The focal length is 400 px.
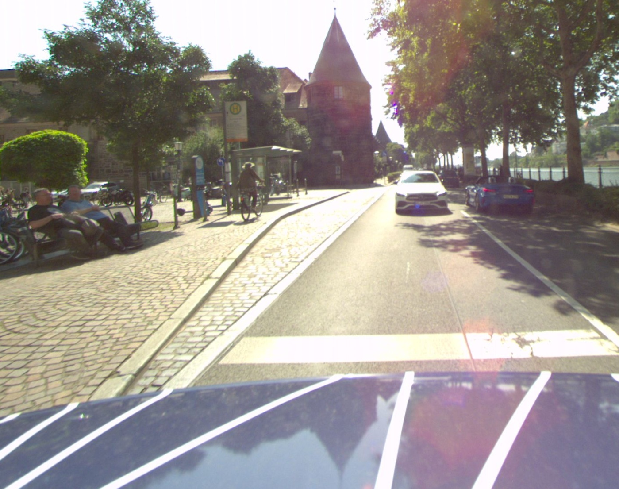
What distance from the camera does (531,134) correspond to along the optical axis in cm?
3125

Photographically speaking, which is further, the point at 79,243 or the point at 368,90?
the point at 368,90

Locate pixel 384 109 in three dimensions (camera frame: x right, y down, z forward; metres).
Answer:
(8.79, -15.74, 45.08)

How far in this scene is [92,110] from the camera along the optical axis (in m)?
10.4

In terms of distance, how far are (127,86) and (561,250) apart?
10.7 metres

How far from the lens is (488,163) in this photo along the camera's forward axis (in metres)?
32.6

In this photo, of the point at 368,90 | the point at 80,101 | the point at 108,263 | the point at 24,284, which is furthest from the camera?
the point at 368,90

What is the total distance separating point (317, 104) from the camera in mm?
45053

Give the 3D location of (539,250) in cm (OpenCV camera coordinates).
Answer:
(460, 21, 743)

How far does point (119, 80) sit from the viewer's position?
10629 mm

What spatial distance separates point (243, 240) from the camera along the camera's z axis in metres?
9.44

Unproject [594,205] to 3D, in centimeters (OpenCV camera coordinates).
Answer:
(843, -99, 1039)

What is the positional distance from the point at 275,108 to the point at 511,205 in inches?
1145

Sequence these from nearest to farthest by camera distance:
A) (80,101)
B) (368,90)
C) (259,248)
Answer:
(259,248) → (80,101) → (368,90)

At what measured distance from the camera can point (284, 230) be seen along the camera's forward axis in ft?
38.4

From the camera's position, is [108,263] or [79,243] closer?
[79,243]

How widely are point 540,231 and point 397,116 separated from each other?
1463 inches

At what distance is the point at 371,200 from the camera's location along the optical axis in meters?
20.5

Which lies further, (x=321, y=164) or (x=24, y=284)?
(x=321, y=164)

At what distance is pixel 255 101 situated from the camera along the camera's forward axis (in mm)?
37371

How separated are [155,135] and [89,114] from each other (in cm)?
139

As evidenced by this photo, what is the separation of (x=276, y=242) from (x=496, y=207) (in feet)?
21.1

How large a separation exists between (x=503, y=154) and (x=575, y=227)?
16.7 meters
